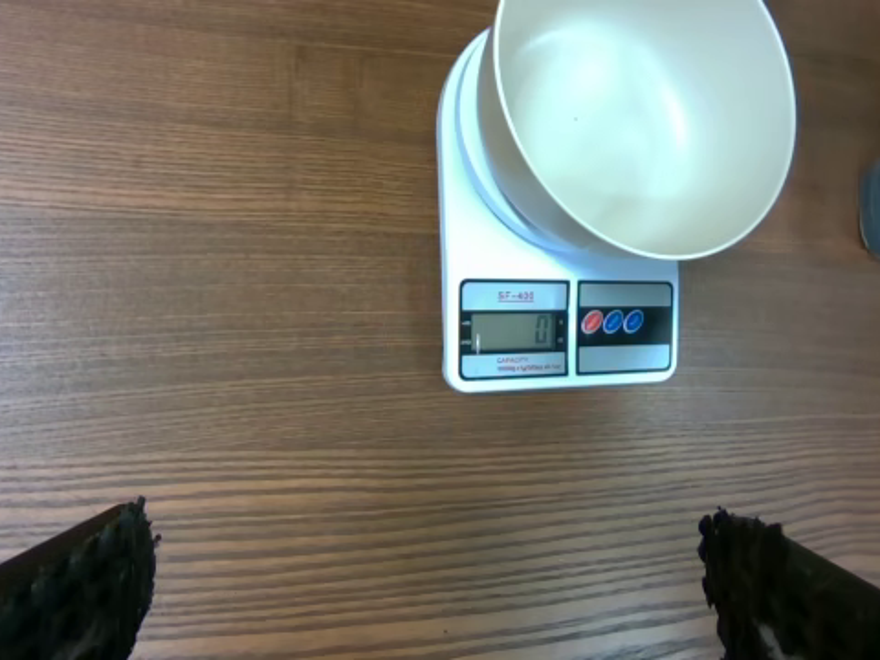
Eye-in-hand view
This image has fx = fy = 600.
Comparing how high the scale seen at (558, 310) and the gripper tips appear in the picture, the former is higher.
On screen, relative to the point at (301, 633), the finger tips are higher.
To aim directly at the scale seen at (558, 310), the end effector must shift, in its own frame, down.
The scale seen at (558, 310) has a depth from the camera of 34.2 cm.
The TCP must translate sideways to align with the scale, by 6.6 cm to the right.
